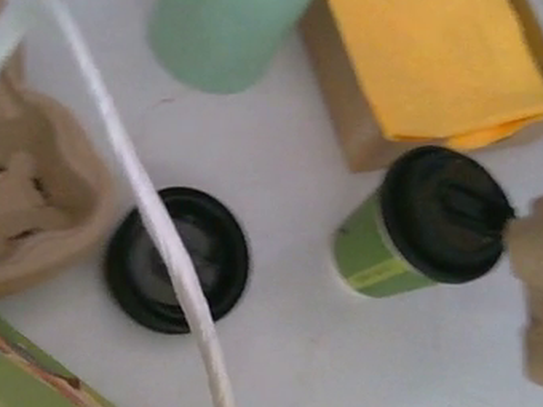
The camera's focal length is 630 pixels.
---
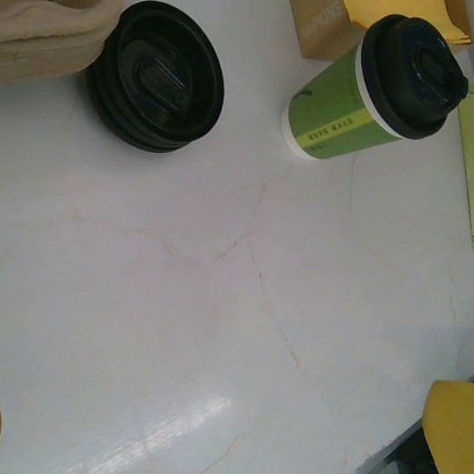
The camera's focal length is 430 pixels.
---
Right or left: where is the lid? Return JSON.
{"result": "left"}
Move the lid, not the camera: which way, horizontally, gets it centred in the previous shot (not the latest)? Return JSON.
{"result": "left"}
